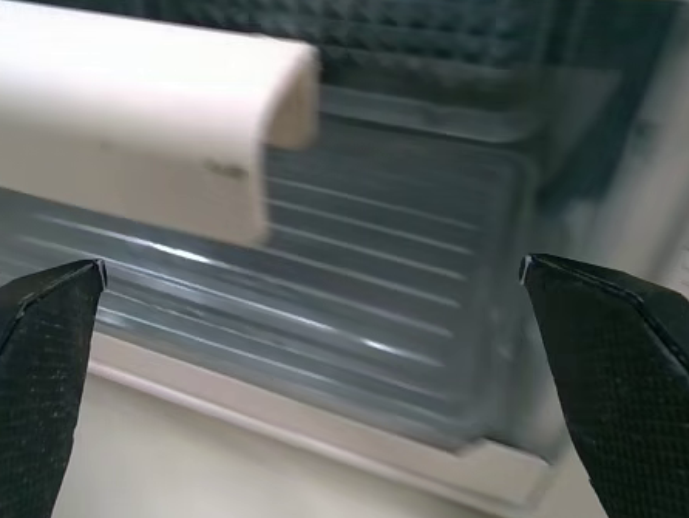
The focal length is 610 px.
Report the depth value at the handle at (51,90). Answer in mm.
approximately 96 mm
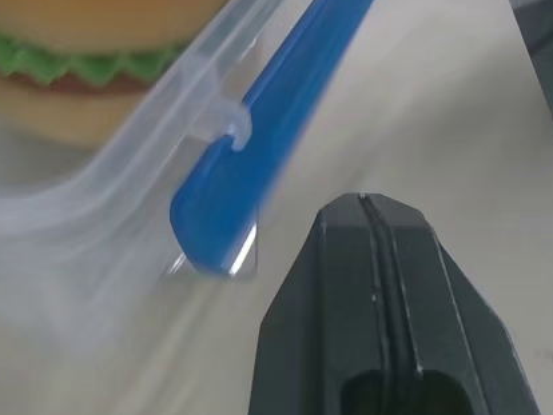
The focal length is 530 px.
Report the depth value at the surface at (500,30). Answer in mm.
approximately 265 mm
